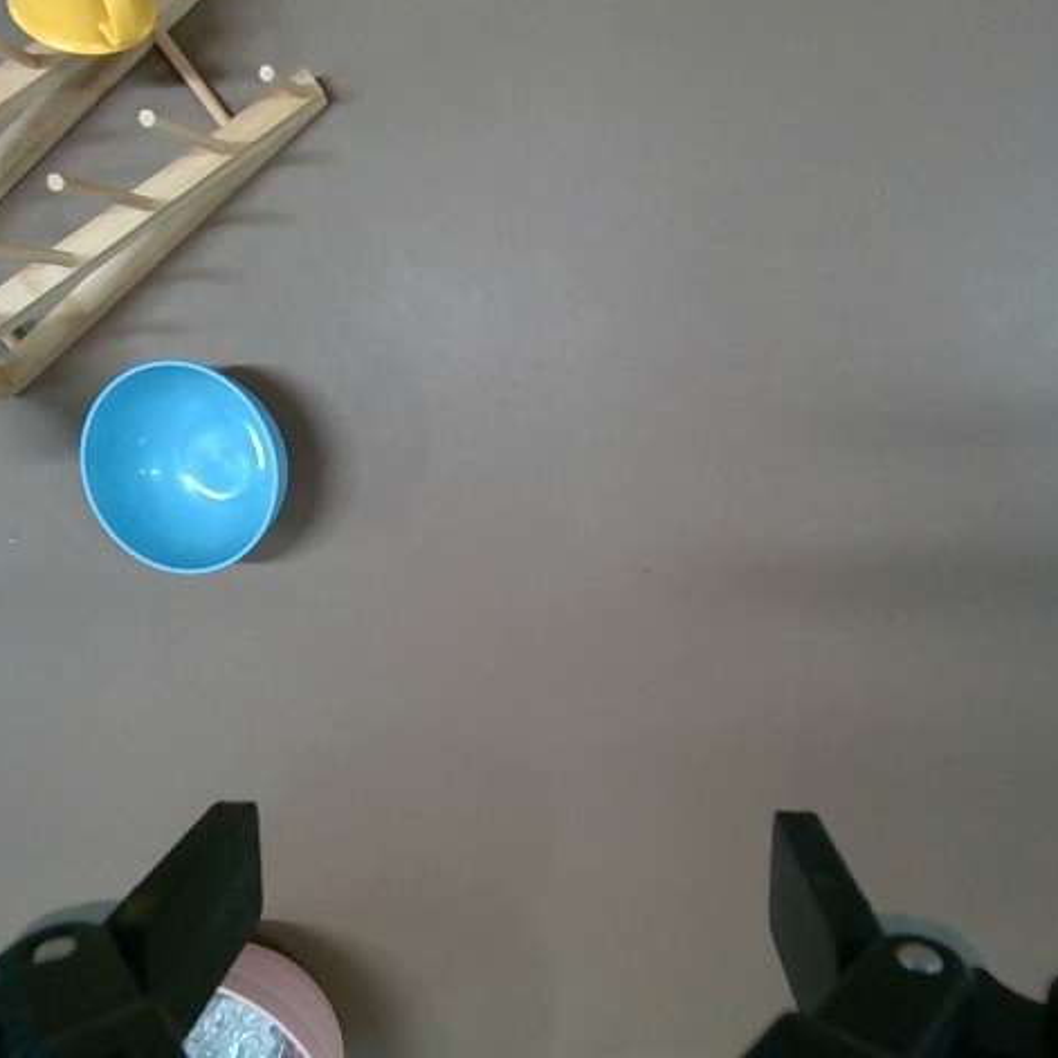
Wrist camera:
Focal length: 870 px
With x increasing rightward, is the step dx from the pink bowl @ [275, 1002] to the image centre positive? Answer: yes
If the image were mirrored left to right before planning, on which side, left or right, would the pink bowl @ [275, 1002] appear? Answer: right
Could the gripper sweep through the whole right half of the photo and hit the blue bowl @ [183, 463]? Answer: no
